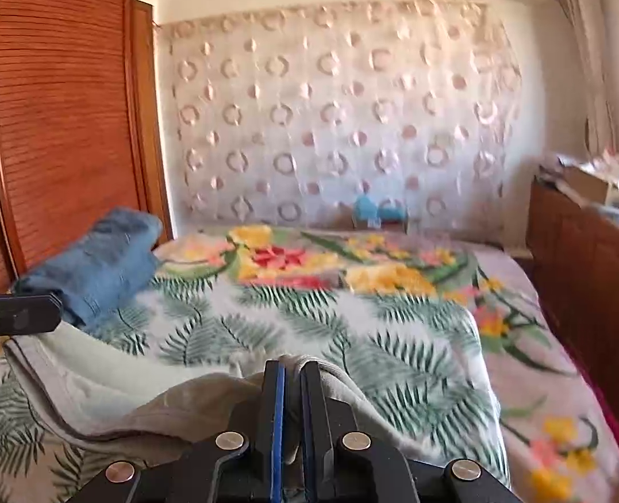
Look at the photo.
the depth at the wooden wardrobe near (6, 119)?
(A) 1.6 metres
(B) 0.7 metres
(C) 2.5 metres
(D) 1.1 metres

B

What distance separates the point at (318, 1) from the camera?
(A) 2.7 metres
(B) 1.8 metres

B

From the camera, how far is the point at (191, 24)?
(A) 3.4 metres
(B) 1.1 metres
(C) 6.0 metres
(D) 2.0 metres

D

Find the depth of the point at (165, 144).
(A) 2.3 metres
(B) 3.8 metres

A

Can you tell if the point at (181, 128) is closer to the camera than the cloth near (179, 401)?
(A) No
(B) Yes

A

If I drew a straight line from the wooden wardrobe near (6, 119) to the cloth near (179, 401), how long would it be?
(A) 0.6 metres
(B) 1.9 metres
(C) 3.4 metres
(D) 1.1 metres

D

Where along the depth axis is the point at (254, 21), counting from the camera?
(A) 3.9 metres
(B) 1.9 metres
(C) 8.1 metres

B

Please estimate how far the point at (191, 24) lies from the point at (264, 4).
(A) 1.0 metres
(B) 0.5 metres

B

